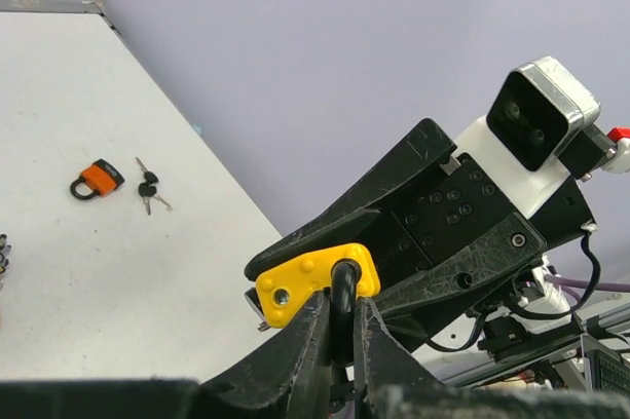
Width-wise, the orange padlock comes in at 0.045 meters.
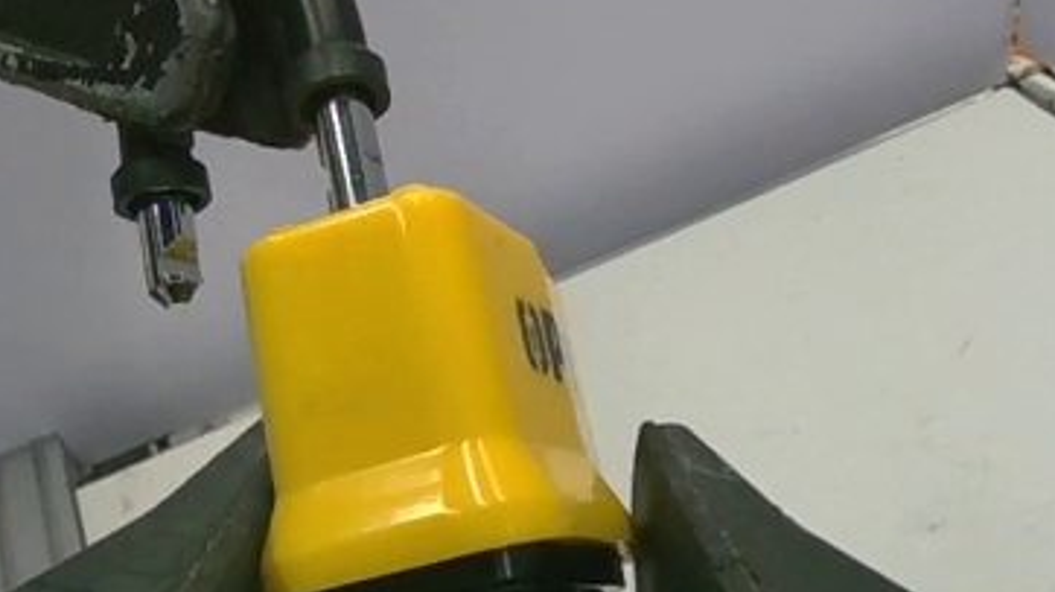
Width-wise, the yellow lock at (409,345) comes in at 0.030 meters.
